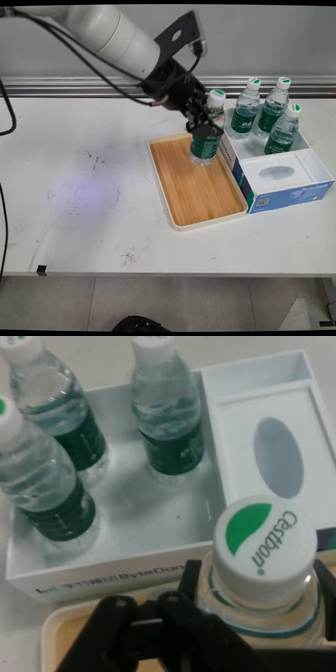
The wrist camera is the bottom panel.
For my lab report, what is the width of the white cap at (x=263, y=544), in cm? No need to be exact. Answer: 3 cm
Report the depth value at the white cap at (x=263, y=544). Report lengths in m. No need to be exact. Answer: 0.14 m
